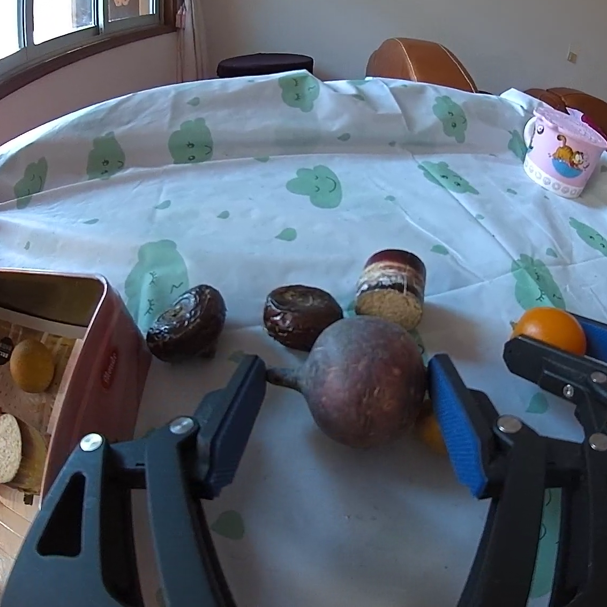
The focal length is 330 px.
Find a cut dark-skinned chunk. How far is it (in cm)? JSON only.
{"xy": [393, 289], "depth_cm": 14.4}
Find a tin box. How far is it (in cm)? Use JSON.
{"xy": [109, 339], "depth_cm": 10.1}
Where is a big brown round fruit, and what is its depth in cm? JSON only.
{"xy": [364, 382], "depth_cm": 9.8}
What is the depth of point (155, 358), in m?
0.137
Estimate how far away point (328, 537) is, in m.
0.093
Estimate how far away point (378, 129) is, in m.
0.313
